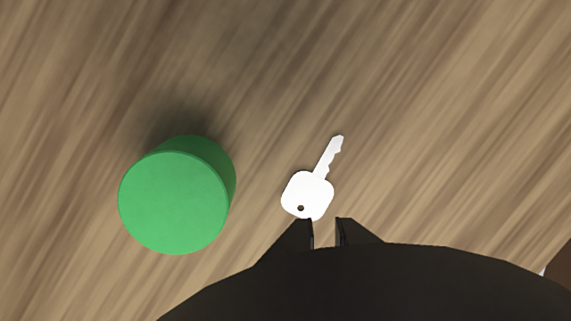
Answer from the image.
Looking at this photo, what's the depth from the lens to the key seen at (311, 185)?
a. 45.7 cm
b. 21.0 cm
b
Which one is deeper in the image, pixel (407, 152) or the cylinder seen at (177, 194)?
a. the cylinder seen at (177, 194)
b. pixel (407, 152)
b
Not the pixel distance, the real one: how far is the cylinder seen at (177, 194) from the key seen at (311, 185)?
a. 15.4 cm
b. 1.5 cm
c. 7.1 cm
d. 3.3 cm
c
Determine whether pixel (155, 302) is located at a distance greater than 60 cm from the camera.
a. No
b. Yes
a
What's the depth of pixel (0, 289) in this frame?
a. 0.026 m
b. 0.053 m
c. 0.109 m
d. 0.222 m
d
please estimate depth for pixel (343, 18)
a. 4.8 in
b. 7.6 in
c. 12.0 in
b
